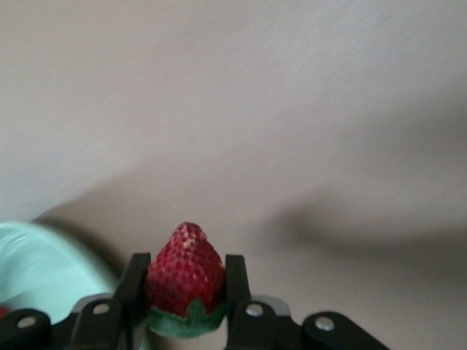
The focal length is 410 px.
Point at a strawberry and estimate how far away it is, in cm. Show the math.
Position in the image: (187, 272)
Opposite edges: (183, 223), (186, 336)
Span in the image = sqrt((186 - 183)^2 + (336 - 223)^2) = 113 px
Real span: about 3.8 cm
Depth = focal length * real span / span in the image = 410 * 3.8 / 113 = 13.8 cm
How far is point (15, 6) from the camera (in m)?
0.294
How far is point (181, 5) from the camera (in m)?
0.229
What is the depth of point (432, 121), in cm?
17.7
